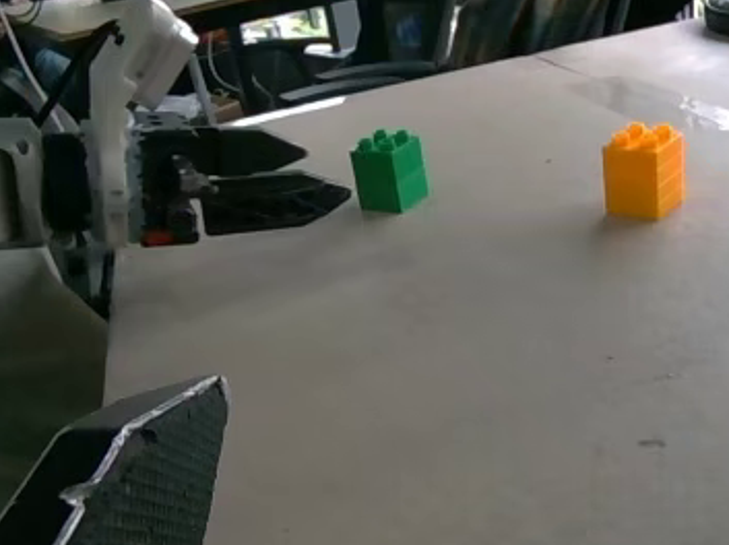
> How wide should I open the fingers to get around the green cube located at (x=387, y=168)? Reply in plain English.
The breadth of the green cube located at (x=387, y=168) is about 4.0 centimetres.
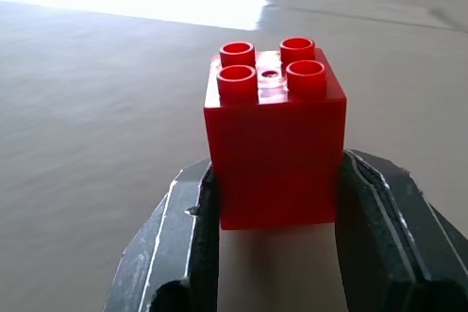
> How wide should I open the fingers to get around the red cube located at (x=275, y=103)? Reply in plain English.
The breadth of the red cube located at (x=275, y=103) is about 3.0 centimetres.
